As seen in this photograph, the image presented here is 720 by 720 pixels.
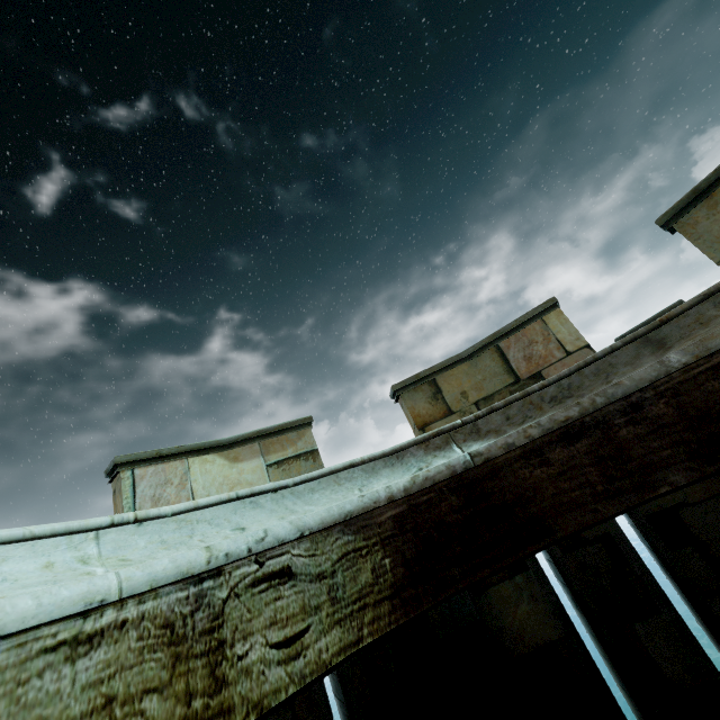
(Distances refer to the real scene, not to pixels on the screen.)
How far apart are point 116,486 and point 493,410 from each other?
3.94m

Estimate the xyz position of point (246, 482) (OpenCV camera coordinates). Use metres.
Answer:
(-1.30, 1.40, 4.14)

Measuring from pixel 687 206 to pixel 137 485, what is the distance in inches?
248

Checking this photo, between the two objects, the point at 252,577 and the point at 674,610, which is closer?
the point at 252,577

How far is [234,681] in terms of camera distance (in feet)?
3.40

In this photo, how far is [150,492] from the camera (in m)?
3.66

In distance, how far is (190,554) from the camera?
1.12m

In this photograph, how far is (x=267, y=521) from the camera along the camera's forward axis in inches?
54.5

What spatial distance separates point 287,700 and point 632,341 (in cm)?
203

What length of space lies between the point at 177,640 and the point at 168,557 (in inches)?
8.5

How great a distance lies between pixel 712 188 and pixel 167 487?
627cm

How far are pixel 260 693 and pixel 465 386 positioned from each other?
13.6 feet

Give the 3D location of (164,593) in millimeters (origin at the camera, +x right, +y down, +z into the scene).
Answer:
(-567, 678, 1045)

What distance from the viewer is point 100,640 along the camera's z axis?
886 mm

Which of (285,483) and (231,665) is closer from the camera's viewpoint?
(231,665)

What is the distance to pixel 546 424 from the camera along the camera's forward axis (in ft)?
5.62

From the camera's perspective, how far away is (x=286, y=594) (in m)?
1.25

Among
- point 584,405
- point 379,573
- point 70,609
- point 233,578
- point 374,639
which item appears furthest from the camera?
point 584,405

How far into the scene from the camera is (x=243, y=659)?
3.53ft

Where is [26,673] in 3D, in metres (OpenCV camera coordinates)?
(-0.71, 0.67, 0.77)

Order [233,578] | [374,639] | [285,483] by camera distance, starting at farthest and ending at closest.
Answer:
[285,483] > [374,639] > [233,578]

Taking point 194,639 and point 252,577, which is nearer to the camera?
point 194,639

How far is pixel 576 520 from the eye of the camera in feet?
5.20
